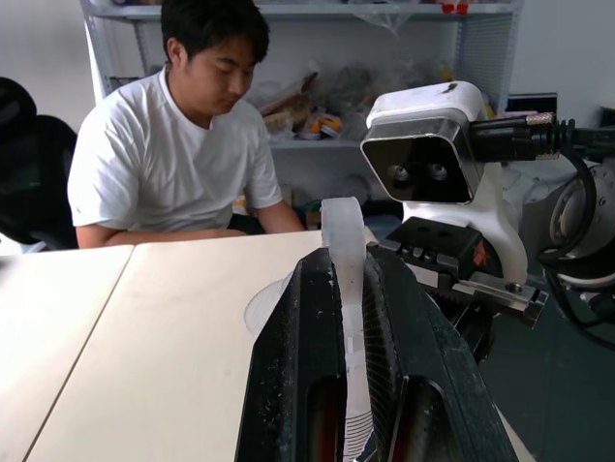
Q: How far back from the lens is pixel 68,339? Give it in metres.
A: Around 0.402 m.
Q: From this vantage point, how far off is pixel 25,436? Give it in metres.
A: Around 0.300 m.
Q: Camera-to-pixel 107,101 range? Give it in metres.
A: Around 0.772 m.
